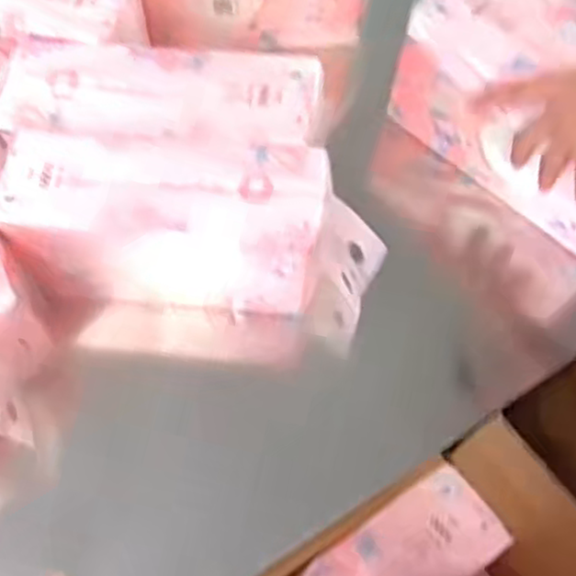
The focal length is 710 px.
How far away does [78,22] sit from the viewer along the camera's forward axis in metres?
0.614

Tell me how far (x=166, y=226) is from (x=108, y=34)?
190mm

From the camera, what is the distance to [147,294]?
623 mm

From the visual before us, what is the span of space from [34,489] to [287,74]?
1.522ft

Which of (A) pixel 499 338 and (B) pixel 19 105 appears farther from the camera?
(A) pixel 499 338

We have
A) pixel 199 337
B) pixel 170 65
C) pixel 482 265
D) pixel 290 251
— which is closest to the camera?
pixel 290 251

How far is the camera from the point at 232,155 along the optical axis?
0.564 m

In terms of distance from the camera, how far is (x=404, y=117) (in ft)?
2.330

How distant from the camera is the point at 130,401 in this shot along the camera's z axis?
73.6 centimetres

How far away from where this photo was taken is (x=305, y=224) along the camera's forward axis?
0.533 m

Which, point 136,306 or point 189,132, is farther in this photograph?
point 136,306

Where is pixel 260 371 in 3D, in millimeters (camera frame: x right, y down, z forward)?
(-29, 88, 740)

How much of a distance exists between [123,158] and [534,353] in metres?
0.486

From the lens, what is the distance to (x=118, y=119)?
1.872 ft

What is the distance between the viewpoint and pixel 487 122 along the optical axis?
64.0 cm

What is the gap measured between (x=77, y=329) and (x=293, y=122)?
266 millimetres

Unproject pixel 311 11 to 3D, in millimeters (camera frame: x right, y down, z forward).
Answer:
(21, -263, 713)

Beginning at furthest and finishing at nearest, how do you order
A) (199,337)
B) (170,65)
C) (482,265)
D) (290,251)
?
(482,265) > (199,337) > (170,65) > (290,251)

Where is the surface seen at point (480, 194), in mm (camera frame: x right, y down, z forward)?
(185, -89, 720)

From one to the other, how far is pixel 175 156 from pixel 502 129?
27.8 centimetres

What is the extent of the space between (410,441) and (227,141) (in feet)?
1.620

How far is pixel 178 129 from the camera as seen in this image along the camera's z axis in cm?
56.8

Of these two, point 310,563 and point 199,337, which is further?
point 199,337
